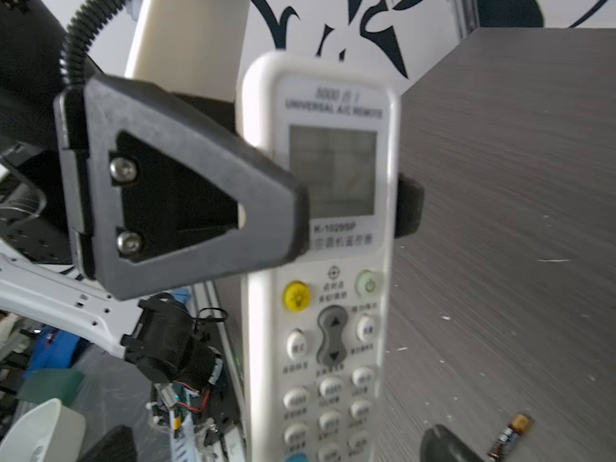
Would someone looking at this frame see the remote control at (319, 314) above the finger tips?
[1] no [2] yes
[2]
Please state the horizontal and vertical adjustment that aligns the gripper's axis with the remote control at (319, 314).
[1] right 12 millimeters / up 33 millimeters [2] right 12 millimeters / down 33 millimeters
[1]
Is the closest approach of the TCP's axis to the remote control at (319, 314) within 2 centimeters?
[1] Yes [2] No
[2]
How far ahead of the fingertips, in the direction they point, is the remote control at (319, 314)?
13 millimeters
